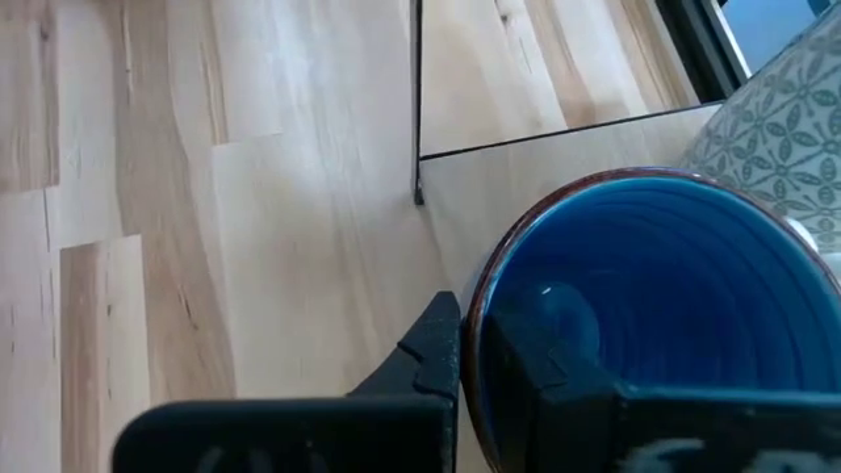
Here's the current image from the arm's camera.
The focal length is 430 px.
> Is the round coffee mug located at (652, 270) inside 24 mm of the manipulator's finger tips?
no
